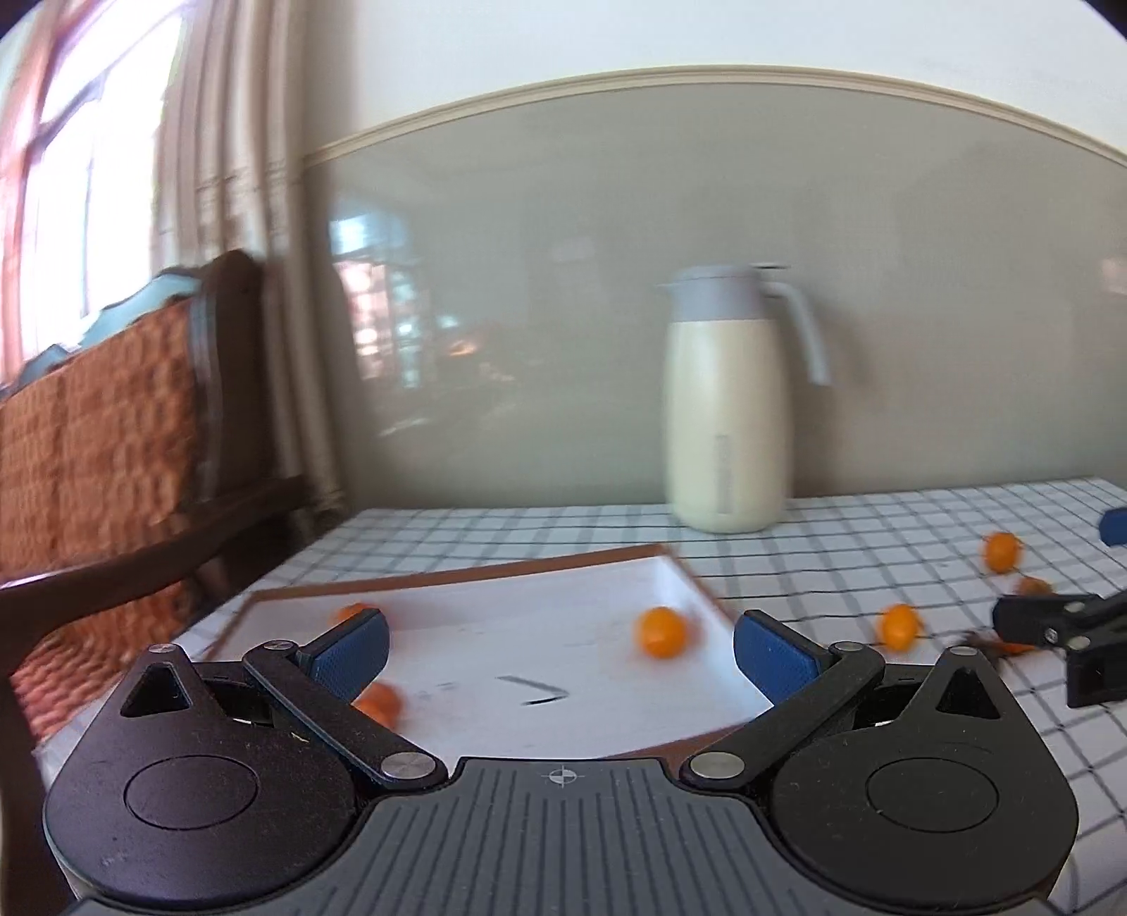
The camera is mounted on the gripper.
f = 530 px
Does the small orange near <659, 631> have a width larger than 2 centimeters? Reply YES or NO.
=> YES
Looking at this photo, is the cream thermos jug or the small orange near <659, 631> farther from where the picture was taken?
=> The cream thermos jug
